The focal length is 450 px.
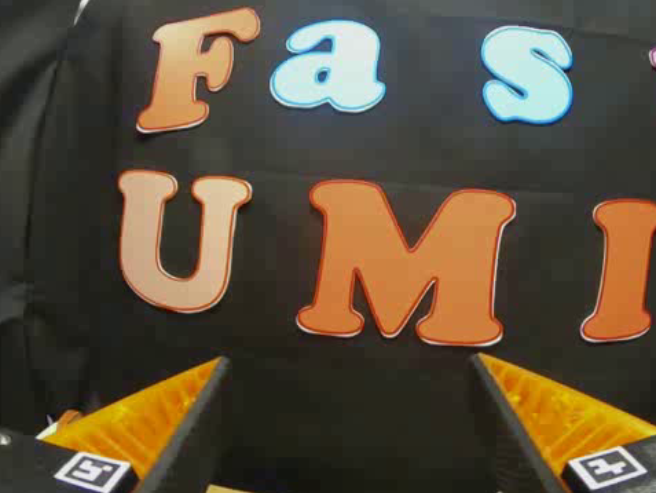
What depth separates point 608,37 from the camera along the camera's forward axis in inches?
26.67

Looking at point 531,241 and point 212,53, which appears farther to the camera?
point 212,53

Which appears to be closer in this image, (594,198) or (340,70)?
(594,198)

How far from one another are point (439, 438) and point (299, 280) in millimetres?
419

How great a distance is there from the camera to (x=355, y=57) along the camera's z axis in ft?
2.531

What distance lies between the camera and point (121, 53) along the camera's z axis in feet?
2.788

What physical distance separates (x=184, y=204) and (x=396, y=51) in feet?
1.691

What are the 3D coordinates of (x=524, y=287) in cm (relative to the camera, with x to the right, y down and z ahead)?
(33.0, 8.8, 71.5)

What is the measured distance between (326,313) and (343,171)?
28.1 cm

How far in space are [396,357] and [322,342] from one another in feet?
0.426

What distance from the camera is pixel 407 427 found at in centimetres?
74.7

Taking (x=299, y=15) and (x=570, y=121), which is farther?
(x=299, y=15)

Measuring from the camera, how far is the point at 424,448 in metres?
0.741

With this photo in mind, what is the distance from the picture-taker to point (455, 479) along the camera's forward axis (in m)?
0.730

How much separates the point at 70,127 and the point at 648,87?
1206mm

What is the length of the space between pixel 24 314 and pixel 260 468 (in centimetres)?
60.4

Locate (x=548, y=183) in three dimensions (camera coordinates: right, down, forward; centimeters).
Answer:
(37.9, -11.3, 70.6)

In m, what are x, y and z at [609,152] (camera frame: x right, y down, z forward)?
(0.509, -0.177, 0.683)

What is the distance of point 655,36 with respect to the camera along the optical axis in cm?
65.3

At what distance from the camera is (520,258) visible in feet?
2.347

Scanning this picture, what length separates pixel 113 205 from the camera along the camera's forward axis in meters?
0.843
